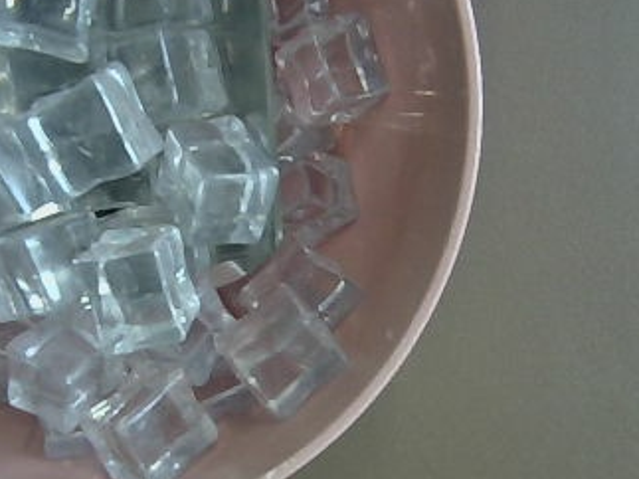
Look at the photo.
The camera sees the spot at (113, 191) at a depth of 0.215 m.
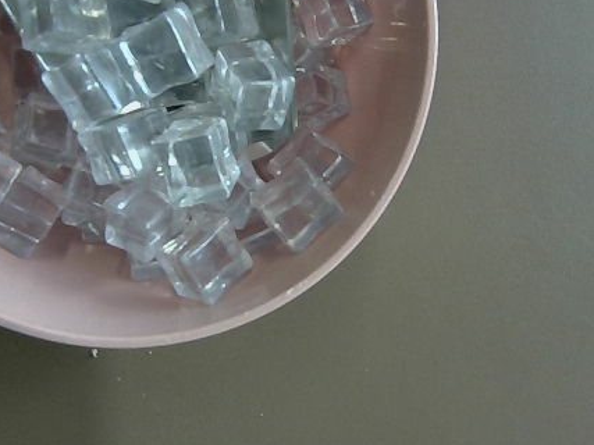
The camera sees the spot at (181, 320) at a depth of 0.219 m.
